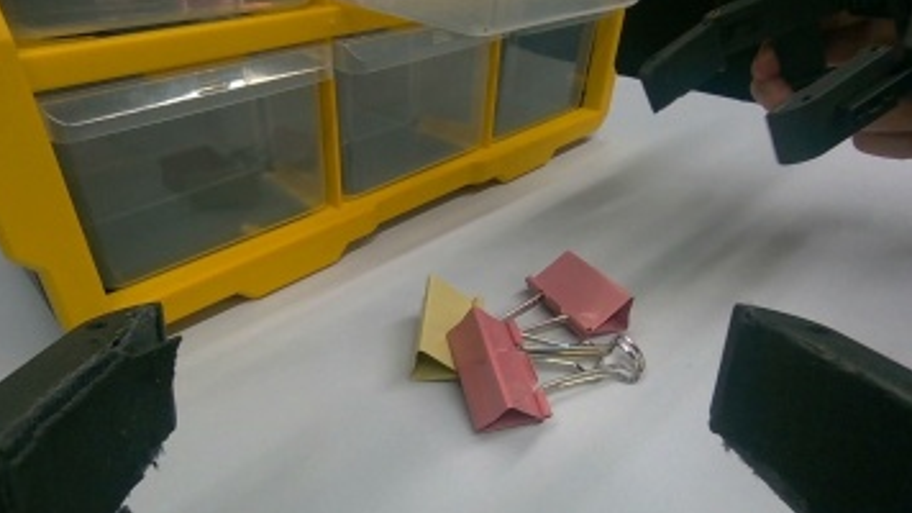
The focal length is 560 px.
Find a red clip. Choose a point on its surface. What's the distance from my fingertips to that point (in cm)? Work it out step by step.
Where the fingertips would meet: pixel (439, 324), depth ≈ 11.4 cm
Red clip: pixel (498, 383), depth ≈ 19.3 cm
Forward = object depth - fingertip depth = 19.3 - 11.4 = 7.9 cm
Right of the fingertips ≈ 2.7 cm
Down from the fingertips ≈ 2.6 cm
Distance = √(forward² + right² + down²) = √(7.9² + 2.7² + 2.6²) = 8.7 cm
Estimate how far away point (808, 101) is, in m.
0.19
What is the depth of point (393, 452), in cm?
19.8
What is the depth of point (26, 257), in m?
0.19
